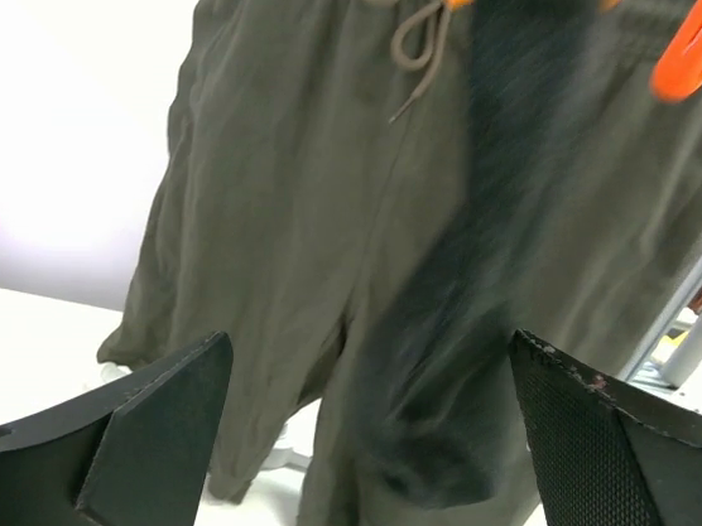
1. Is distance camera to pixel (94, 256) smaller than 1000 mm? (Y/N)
Y.
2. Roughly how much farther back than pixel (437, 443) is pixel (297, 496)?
Pixel (297, 496) is 91 mm farther back.
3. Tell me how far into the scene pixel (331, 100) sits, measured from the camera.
The depth is 343 mm.
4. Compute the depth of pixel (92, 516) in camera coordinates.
The depth is 77 mm.
